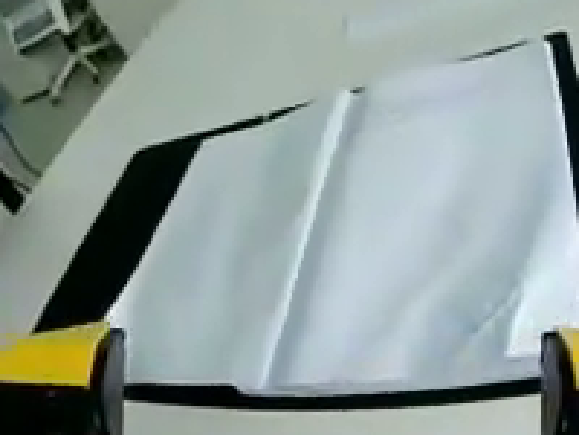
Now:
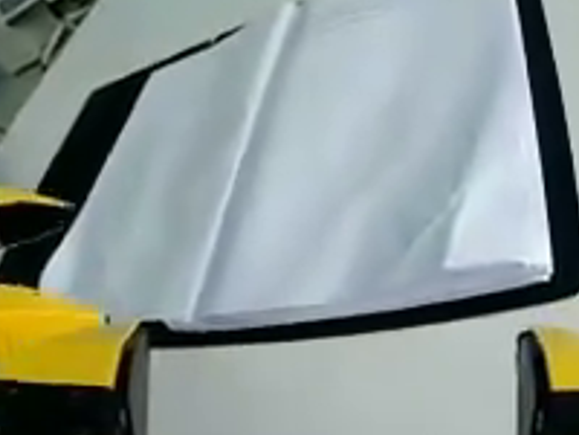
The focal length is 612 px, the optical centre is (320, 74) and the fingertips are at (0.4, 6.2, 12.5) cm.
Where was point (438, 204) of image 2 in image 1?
[499, 299]
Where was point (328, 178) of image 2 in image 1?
[394, 268]
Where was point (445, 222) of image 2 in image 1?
[505, 316]
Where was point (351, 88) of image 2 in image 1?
[413, 184]
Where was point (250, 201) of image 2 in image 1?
[318, 283]
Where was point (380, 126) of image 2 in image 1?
[442, 224]
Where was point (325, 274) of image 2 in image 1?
[395, 354]
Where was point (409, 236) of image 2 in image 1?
[473, 326]
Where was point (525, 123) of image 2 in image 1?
[574, 230]
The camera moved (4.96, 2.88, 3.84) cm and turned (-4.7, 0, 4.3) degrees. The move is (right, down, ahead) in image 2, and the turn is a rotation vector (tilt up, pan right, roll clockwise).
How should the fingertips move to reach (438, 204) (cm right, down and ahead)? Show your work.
Match in image 1: (499, 299)
Lens distortion: too large to triangulate
Depth by eye ≈ 27.9 cm
Right of the camera ≈ 5.5 cm
Down from the camera ≈ 6.1 cm
From the fingertips = (right, down, depth) − fingertips = (5.5, 6.1, 27.9) − (0.4, 6.2, 12.5) = (5.1, -0.1, 15.4) cm
Between the fingers? no
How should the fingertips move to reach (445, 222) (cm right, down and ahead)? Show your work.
Match in image 1: (505, 316)
Lens distortion: too large to triangulate
Depth by eye ≈ 26.6 cm
Right of the camera ≈ 5.7 cm
Down from the camera ≈ 6.7 cm
From the fingertips = (right, down, depth) − fingertips = (5.7, 6.7, 26.6) − (0.4, 6.2, 12.5) = (5.3, 0.5, 14.1) cm
Between the fingers? no
